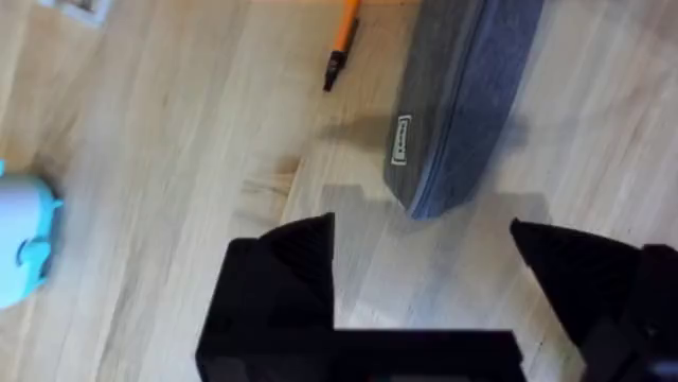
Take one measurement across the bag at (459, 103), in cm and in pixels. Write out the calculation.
Physical size ~ 8.6 cm
Edge pixels: (399, 86), (507, 117)
Size in the image = sqrt((507 - 399)**2 + (117 - 86)**2) = 112 px
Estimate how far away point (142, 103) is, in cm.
37.1
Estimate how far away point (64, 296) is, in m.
0.416
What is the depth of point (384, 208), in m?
0.338
